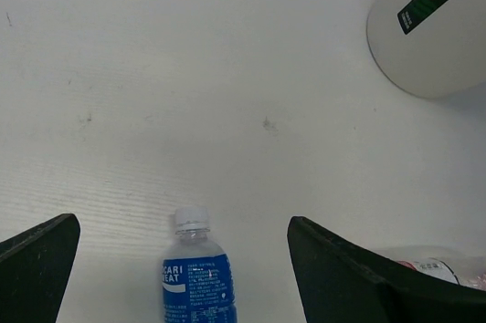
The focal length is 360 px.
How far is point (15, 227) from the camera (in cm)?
32.6
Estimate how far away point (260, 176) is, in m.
0.381
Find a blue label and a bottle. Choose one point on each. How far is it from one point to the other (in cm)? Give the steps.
Blue label: at (198, 295), depth ≈ 28.7 cm
Bottle: at (196, 276), depth ≈ 29.0 cm
Difference across the image ≈ 1.5 cm
Depth difference = 29.0 − 28.7 = 0.3 cm
Total distance = √(difference across the image² + depth difference²) = √(1.5² + 0.3²) = 1.5 cm
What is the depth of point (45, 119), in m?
0.349
